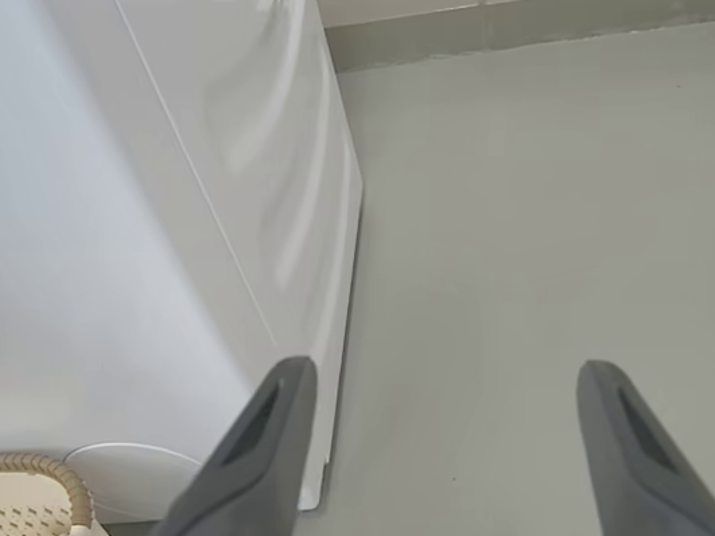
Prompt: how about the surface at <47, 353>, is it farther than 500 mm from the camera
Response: Nope.

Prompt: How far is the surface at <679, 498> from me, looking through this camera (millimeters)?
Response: Roughly 76 mm.

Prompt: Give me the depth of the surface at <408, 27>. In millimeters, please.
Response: Roughly 974 mm.

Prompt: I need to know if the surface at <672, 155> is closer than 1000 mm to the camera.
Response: Yep.

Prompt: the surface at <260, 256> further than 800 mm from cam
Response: Nope.

